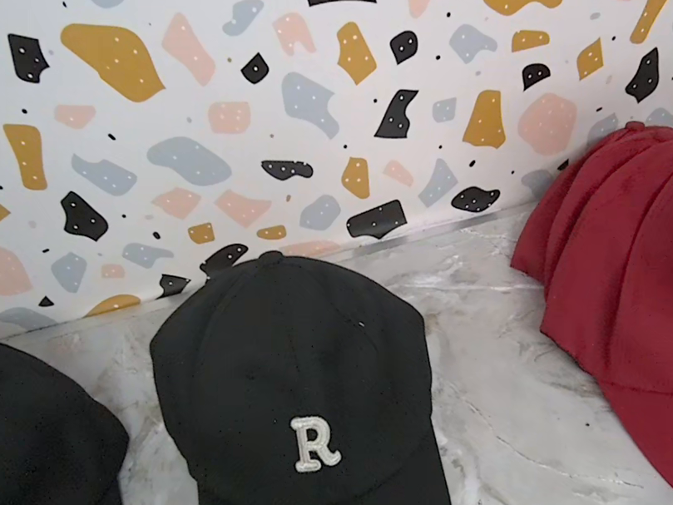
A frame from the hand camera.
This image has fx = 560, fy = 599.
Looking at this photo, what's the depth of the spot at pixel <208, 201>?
Maybe 0.496 m.
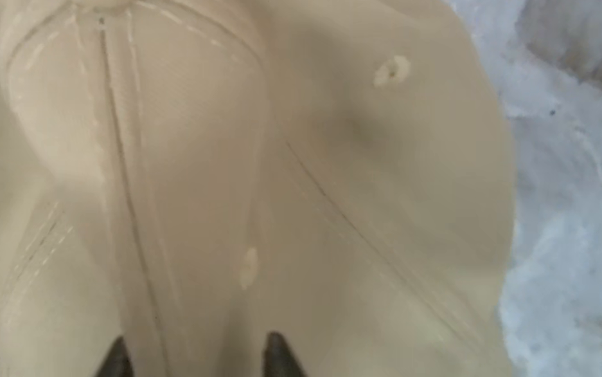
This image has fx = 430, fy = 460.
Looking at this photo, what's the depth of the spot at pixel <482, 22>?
Maybe 0.188 m.
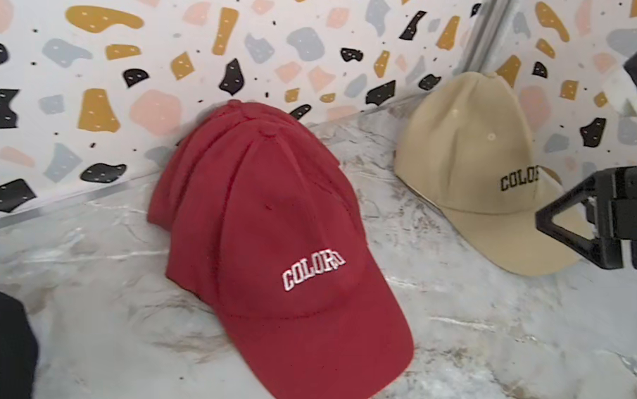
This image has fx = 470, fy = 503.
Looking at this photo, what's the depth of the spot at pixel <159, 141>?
Maybe 0.530 m.
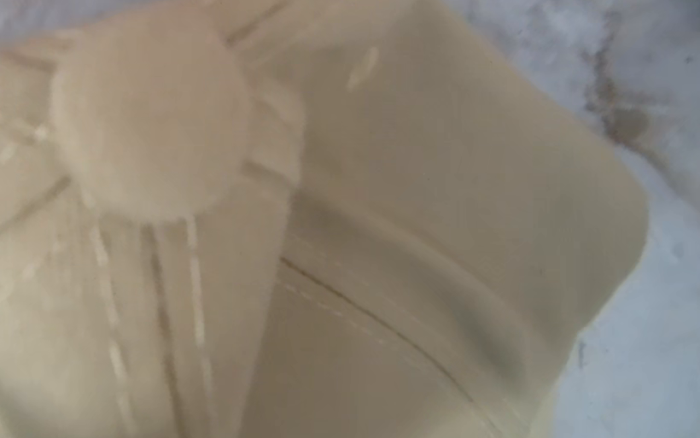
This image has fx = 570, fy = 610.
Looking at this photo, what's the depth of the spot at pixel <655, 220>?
Maybe 0.233 m.
